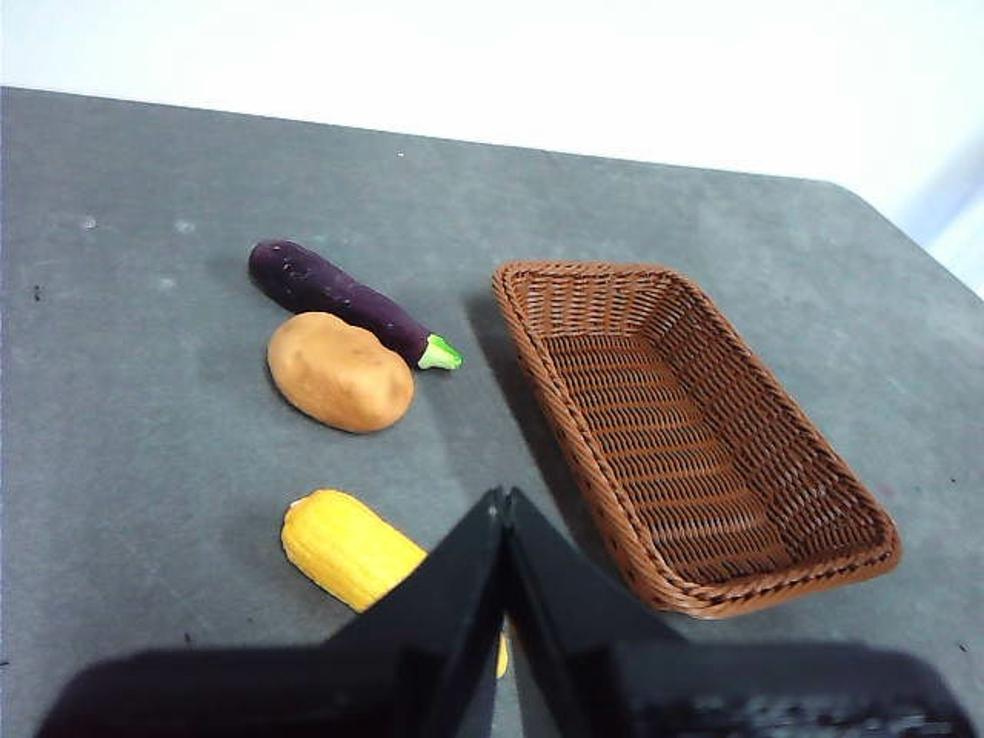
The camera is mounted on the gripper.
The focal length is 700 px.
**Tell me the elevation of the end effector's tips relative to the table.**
The tips are 241 mm up.

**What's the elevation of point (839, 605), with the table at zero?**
Its height is 0 mm.

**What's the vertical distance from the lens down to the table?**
The camera is at 344 mm.

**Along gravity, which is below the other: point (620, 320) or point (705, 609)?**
It's point (620, 320).

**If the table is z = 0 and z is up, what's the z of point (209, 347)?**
It's 0 mm up.

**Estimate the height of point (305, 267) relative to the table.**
Its height is 35 mm.

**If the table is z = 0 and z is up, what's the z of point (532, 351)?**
Its height is 58 mm.

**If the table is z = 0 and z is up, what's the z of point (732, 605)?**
Its height is 60 mm.

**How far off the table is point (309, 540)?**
It's 34 mm up.

